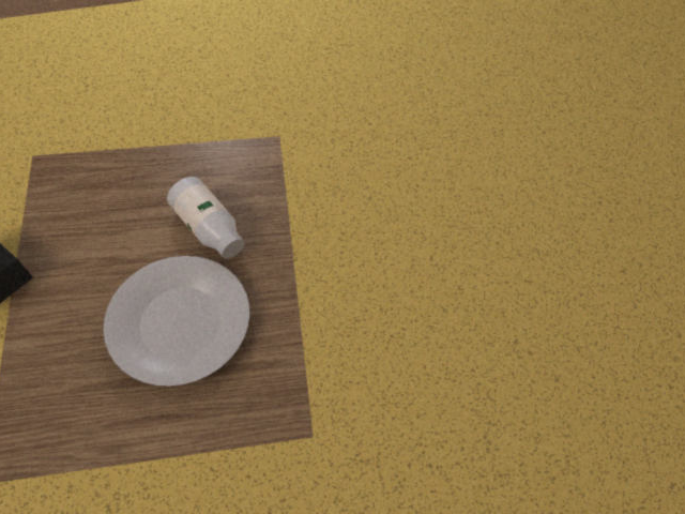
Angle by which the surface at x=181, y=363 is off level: 25°
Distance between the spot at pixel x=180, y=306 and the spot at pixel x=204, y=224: 9.5cm
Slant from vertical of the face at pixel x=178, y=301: 90°
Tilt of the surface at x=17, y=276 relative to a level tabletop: 90°
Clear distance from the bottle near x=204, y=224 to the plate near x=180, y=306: 0.8cm
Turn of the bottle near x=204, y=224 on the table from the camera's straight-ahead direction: 42°
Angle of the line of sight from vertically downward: 31°
